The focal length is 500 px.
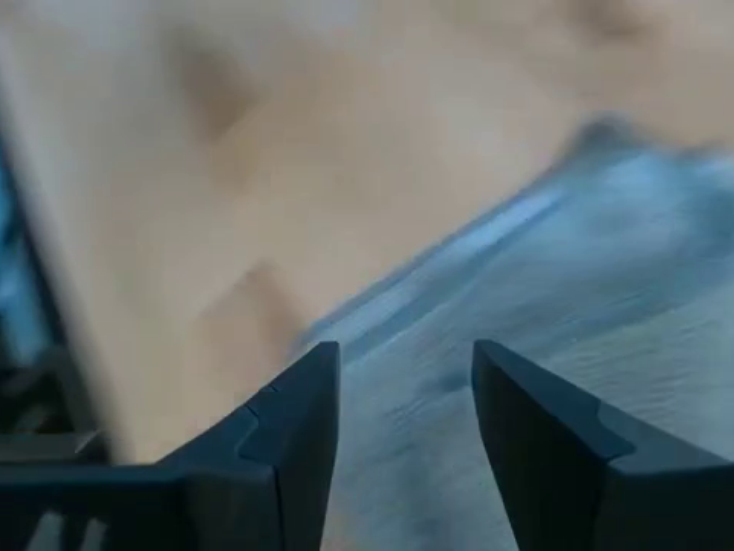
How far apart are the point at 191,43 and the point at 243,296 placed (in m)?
0.156

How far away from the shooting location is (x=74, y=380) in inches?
8.10

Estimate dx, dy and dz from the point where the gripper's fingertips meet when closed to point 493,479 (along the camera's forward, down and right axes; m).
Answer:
(0.033, 0.040, 0.027)

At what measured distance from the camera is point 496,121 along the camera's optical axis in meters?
0.181

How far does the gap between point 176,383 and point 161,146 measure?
12.3cm

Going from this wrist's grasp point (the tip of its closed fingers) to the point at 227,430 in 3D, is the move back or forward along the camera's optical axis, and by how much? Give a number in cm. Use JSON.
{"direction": "back", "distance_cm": 4.4}

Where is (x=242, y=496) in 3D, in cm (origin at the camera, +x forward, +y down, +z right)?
(4.5, 2.0, -1.1)

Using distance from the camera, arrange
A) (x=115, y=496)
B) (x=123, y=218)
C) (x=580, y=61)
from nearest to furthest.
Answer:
(x=115, y=496), (x=580, y=61), (x=123, y=218)

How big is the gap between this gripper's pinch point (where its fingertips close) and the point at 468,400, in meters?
0.052

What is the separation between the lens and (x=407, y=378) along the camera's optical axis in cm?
16.2

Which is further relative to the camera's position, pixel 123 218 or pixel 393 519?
pixel 123 218

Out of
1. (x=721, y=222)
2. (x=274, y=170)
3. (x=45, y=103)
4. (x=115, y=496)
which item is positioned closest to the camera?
(x=115, y=496)

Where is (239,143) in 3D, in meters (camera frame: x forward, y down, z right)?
(0.227, -0.061, -0.059)

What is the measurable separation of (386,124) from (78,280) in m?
0.167

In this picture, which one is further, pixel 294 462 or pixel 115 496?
pixel 294 462

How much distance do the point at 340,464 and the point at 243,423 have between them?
10.2 centimetres

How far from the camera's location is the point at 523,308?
155 millimetres

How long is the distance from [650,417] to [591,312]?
32 mm

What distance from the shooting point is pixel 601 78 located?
0.171 m

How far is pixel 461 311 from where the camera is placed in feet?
0.532

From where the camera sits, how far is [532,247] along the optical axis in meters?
0.160

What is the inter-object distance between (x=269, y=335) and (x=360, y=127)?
91mm

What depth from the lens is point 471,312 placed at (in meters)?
0.161

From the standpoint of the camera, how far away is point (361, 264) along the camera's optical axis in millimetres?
182

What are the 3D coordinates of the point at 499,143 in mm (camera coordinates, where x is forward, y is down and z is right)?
(177, -47, 47)

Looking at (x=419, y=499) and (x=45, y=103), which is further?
(x=45, y=103)

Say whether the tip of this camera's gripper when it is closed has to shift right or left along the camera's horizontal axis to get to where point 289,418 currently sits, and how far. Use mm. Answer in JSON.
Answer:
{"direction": "left", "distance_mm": 21}
